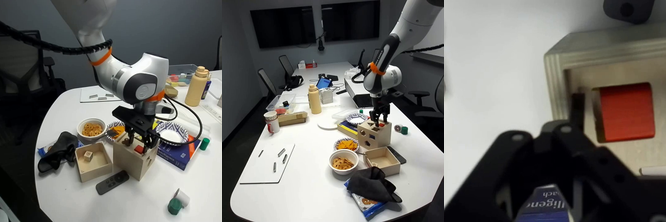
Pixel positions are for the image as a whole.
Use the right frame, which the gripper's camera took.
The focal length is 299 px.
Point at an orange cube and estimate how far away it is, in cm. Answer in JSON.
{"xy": [628, 112], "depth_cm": 16.8}
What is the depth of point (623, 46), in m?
0.153
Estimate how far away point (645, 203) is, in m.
0.075
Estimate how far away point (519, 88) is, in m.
0.310
